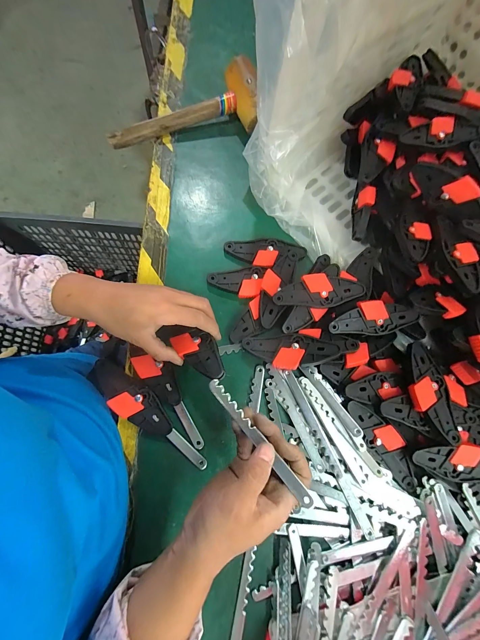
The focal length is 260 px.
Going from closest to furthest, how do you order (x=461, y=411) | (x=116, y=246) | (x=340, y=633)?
1. (x=340, y=633)
2. (x=461, y=411)
3. (x=116, y=246)

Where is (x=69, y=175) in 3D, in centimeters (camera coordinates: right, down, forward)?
(-84.2, -71.3, 128.8)

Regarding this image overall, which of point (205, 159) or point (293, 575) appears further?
point (205, 159)

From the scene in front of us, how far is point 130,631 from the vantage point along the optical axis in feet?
0.709

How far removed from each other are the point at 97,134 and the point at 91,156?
0.534 feet

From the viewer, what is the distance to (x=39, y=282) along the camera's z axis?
0.879 feet

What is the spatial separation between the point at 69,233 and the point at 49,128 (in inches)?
44.29

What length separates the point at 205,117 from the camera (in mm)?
452

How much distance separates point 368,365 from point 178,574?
1.051 feet

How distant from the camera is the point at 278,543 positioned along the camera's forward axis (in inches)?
12.42

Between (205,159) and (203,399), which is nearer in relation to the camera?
(203,399)

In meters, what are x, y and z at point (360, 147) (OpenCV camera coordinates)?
(0.185, -0.266, 0.402)

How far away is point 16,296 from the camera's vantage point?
0.859 ft

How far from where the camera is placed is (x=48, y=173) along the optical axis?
1280 millimetres

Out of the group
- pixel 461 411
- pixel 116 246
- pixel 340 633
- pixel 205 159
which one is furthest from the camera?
pixel 116 246

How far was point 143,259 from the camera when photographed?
0.395m

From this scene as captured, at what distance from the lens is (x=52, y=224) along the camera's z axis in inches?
29.78

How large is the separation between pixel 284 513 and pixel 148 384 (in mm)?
212

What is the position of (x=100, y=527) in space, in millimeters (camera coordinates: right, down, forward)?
(-135, 200, 252)

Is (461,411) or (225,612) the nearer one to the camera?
(225,612)

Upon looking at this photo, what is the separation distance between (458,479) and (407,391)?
0.387ft

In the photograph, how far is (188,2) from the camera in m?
0.578

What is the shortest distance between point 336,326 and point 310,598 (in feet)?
1.028
